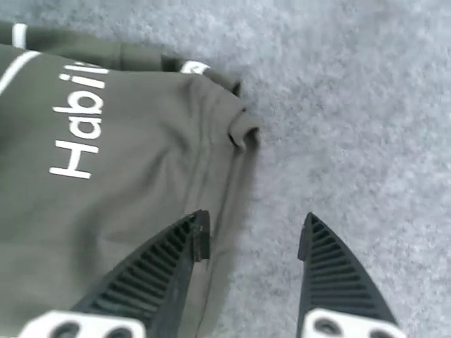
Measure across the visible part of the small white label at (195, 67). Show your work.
True span ≈ 1.5 cm
Opposite edges: (182, 66), (209, 68)
Span in the image = √((209 − 182)² + (68 − 66)²) = 27 px
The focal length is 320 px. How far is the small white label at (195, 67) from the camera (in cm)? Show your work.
Distance from the camera = focal length × true span ÷ span in the image = 320 × 1.5 ÷ 27 = 17.8 cm
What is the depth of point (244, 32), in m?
0.171
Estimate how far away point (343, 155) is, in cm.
19.0
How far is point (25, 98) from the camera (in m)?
0.150
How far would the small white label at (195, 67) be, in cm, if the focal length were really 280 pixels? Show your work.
Distance from the camera = focal length × true span ÷ span in the image = 280 × 1.5 ÷ 27 = 15.6 cm
